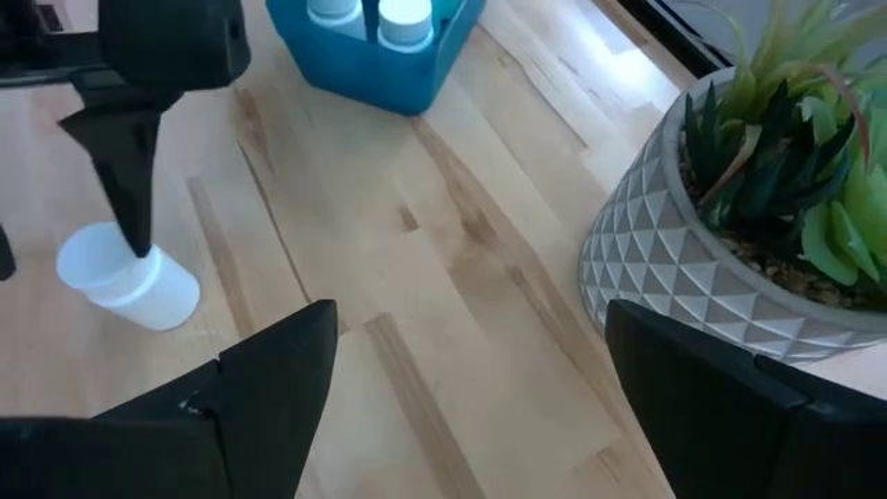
1. Robot, is the plant pot at pixel <657, 262> under 6 cm from your finger tips?
No
2. Does the end effector need a leftward or rightward shift to align with the bottle at pixel <413, 29>?
left
3. Tool tip moves 10 cm along its heading. Still short of the bottle at pixel <413, 29> afterwards?
Yes
